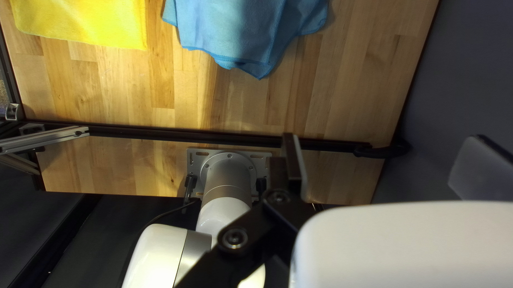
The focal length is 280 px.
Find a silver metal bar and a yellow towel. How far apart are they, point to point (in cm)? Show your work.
Silver metal bar: at (15, 144), depth ≈ 47.3 cm
Yellow towel: at (98, 22), depth ≈ 48.9 cm
Gap in the image plane ≈ 24.9 cm
Depth gap = 48.9 − 47.3 = 1.6 cm
Total distance = √(gap in the image plane² + depth gap²) = √(24.9² + 1.6²) = 25.0 cm
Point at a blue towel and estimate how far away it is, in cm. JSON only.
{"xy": [244, 31], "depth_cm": 49.3}
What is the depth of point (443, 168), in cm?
48.2
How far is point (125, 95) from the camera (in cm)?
55.0
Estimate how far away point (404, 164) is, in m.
0.588
